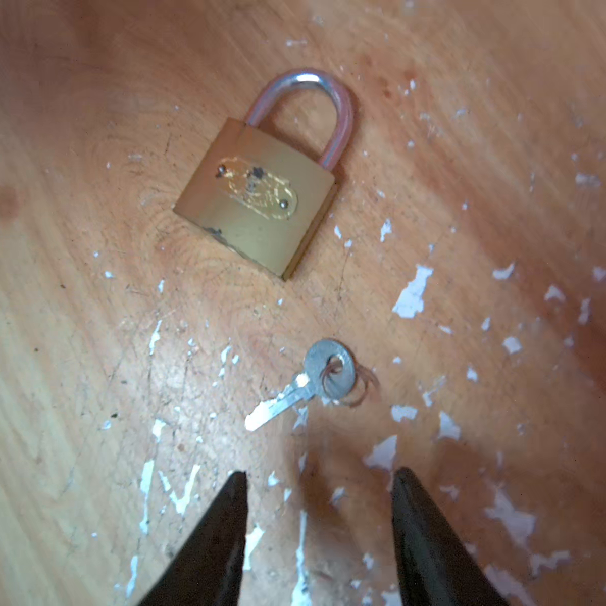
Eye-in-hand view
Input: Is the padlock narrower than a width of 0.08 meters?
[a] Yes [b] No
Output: [a]
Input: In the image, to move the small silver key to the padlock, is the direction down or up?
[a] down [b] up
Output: [b]
